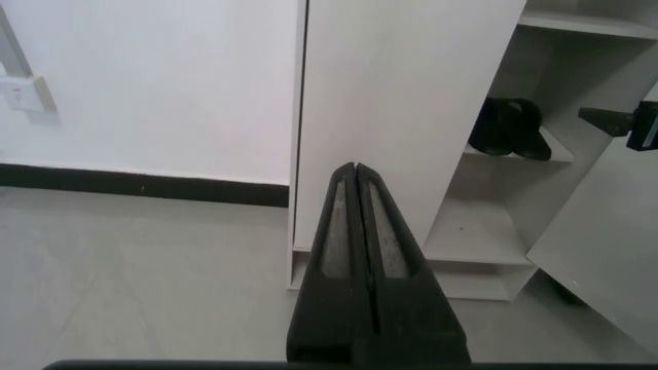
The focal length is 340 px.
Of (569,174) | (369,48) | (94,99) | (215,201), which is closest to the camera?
(369,48)

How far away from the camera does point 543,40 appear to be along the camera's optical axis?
68.0 centimetres

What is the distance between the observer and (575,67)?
642mm

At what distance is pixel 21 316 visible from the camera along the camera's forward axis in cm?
65.8

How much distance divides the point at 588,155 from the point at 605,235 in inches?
5.73

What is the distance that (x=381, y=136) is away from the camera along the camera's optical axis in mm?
514

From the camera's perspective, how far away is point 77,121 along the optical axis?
79.7cm

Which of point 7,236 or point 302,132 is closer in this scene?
point 302,132

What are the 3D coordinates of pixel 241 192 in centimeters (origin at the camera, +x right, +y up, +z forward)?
(-23.8, -1.0, 91.7)

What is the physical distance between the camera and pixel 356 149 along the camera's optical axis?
52.7 cm

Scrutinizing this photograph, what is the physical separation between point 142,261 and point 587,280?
941 mm

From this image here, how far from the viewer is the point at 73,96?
0.76 meters

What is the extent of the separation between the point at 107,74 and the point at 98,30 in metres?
0.09

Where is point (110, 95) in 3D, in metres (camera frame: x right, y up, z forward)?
(-0.501, 0.217, 0.761)

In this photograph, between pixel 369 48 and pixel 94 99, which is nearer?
pixel 369 48

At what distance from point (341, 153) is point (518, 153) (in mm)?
341

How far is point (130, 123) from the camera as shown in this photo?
80.4 centimetres

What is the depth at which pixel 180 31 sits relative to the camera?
2.256 feet

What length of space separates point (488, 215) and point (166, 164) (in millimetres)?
835

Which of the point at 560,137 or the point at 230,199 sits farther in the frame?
the point at 230,199

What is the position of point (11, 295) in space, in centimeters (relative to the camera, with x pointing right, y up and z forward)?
(-65.9, -22.3, 68.6)

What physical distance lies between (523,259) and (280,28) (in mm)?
725

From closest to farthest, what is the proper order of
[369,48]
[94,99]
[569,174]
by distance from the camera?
[369,48]
[569,174]
[94,99]
